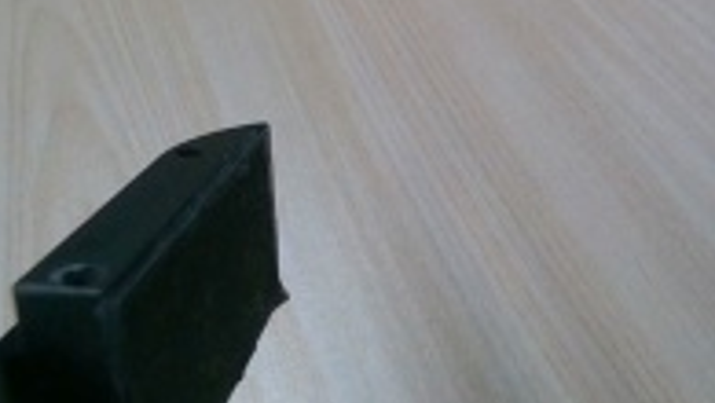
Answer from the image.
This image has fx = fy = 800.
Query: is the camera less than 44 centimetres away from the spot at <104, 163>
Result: Yes
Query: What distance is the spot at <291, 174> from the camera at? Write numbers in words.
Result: Nineteen centimetres
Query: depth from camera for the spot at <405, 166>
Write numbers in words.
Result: Eighteen centimetres
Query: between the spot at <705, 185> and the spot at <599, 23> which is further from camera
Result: The spot at <599, 23>
